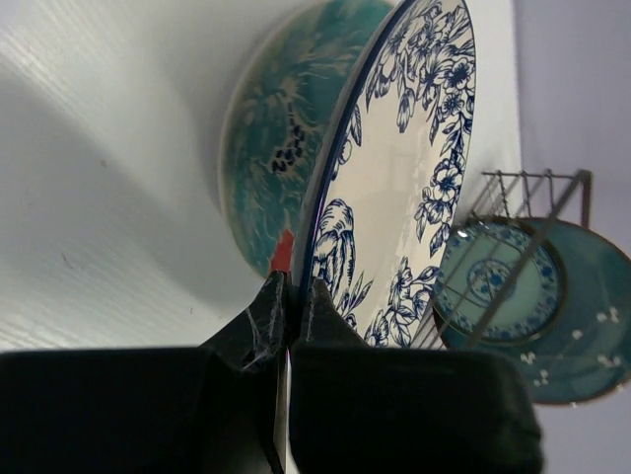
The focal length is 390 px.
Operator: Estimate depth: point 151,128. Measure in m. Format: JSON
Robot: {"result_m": 0.209}
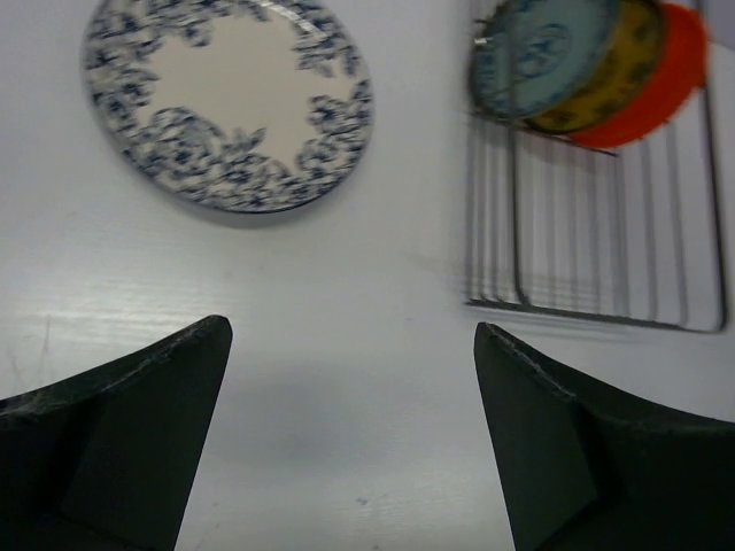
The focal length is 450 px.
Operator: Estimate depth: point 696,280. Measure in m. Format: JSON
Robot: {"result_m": 0.582}
